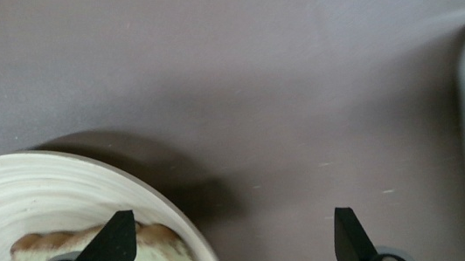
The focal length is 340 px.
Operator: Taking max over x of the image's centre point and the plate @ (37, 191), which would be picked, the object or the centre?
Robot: the centre
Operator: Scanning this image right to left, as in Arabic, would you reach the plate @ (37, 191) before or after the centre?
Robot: after
